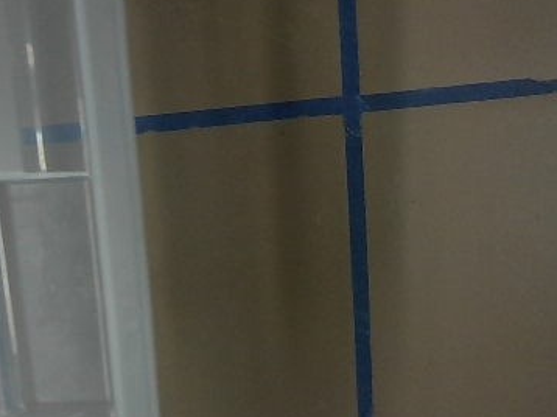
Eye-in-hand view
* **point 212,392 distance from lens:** 45.3 cm
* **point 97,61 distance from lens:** 20.1 cm
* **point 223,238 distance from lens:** 42.6 cm
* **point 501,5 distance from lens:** 40.5 cm
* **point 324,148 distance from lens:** 41.7 cm
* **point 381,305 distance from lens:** 44.8 cm
